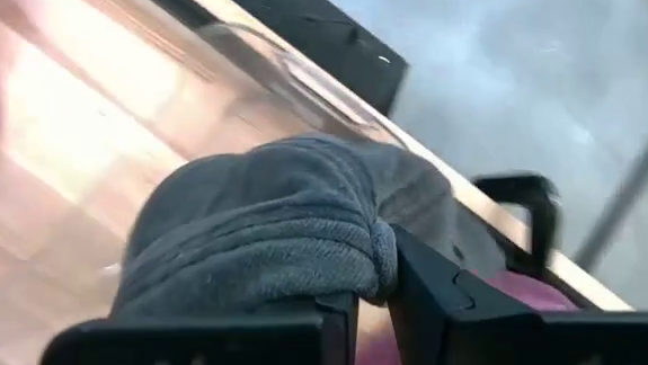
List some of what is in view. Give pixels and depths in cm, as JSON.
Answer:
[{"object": "grey hat", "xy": [356, 254], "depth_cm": 8.1}]

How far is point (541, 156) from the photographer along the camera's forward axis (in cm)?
120.3

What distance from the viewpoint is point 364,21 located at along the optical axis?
3.880 feet

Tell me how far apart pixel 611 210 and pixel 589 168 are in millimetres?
164

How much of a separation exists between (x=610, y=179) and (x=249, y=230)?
1.51 meters

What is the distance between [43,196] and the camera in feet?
1.06

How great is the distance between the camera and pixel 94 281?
0.32 metres

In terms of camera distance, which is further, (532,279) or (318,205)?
(532,279)

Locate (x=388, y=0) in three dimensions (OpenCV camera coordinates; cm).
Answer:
(21.5, -60.5, 119.4)

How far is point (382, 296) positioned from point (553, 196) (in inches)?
11.58

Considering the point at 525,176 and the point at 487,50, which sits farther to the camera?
the point at 487,50

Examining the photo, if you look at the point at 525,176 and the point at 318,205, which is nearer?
the point at 318,205

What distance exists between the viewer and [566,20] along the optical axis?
1212 mm

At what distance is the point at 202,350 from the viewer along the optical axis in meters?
0.04

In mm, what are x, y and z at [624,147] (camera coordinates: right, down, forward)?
(1051, -124, 1215)

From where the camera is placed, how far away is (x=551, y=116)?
3.953 ft

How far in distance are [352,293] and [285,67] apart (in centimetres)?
28.9

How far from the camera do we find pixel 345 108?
328mm
